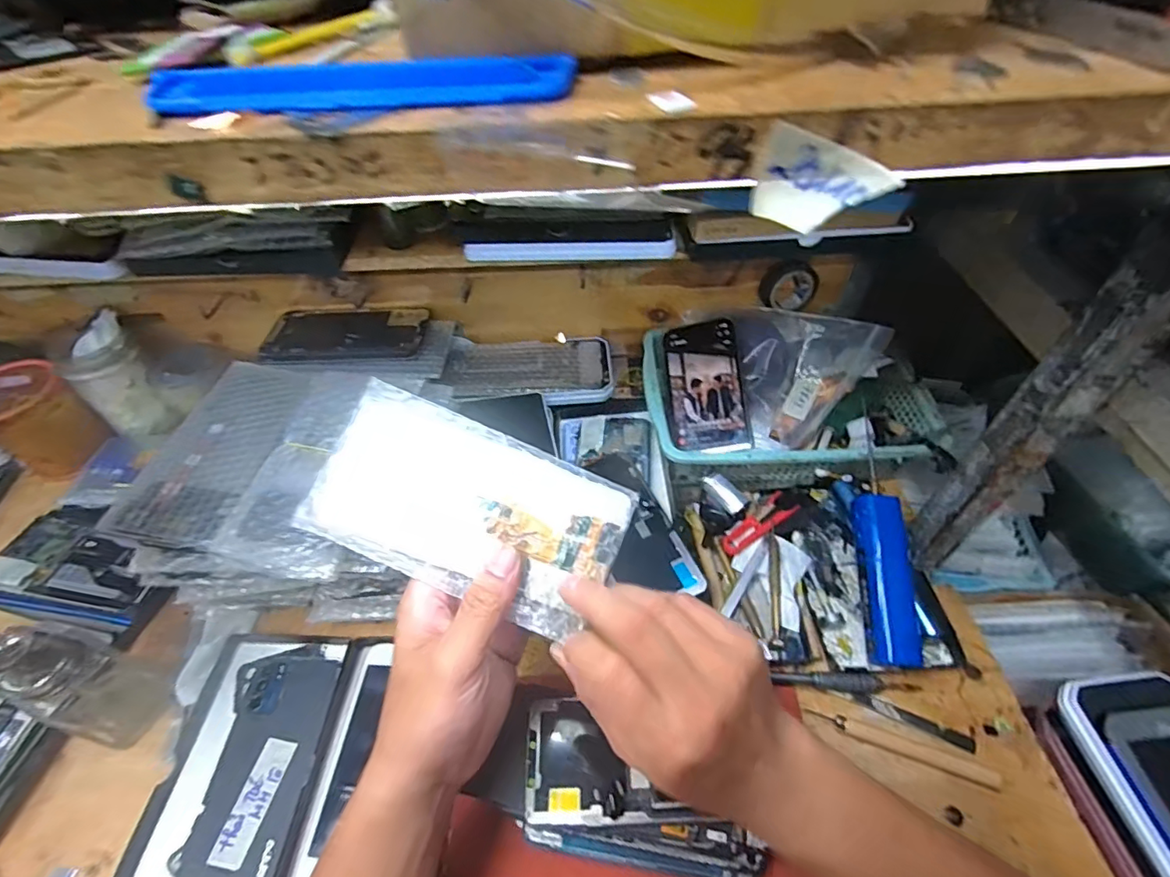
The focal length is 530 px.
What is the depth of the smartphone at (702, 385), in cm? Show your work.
Opposite edges: (694, 323), (716, 452)
Physical size across the line of sight: about 13.2 cm
Size in the image = sqrt((716 - 694)^2 + (452 - 323)^2) = 131 px
Distance from the camera = focal length * physical size / size in the image = 530 * 13.2 / 131 = 53.4 cm
